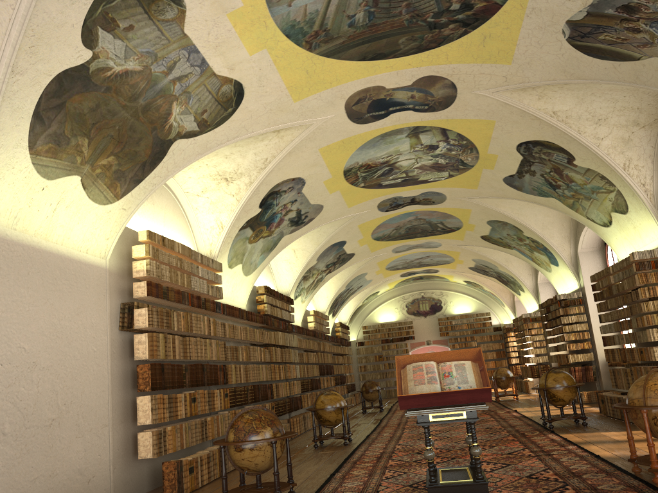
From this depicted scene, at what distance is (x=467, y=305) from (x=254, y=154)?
28.0 meters

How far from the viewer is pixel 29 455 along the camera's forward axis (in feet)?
24.9

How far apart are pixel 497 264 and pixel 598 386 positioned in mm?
9504

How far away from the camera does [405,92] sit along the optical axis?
1207 cm

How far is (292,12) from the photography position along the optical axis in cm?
884

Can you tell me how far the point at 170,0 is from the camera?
300 inches

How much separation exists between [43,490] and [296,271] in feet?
48.1

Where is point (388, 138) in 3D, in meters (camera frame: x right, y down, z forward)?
(1.50, -3.01, 14.40)

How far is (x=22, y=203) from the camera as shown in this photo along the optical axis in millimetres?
7927

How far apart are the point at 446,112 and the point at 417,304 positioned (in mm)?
26731

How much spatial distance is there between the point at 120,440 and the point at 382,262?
20.8 meters

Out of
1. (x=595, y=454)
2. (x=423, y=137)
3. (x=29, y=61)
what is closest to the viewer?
(x=29, y=61)

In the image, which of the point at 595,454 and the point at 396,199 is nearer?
the point at 595,454

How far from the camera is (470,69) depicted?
36.6ft

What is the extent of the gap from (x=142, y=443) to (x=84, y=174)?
15.3 feet

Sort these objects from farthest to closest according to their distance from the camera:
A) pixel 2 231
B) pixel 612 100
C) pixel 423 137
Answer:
pixel 423 137 → pixel 612 100 → pixel 2 231

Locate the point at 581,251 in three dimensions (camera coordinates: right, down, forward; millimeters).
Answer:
(9057, -236, 20459)

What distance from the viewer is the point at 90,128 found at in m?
8.46

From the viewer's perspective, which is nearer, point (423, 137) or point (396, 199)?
point (423, 137)

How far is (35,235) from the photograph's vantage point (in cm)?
828

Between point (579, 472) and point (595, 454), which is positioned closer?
point (579, 472)

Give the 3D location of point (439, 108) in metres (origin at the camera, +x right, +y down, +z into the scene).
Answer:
(2.51, -3.38, 12.92)

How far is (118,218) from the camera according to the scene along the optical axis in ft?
33.3
